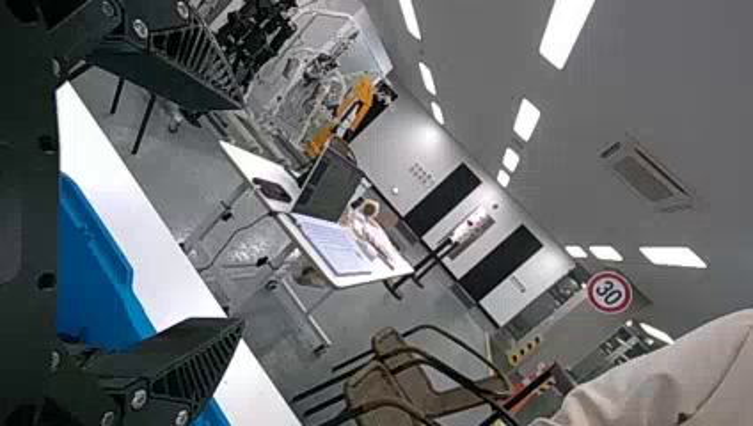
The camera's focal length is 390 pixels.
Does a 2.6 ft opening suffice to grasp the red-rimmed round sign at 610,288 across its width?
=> yes
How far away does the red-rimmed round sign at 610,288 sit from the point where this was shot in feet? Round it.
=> 14 ft
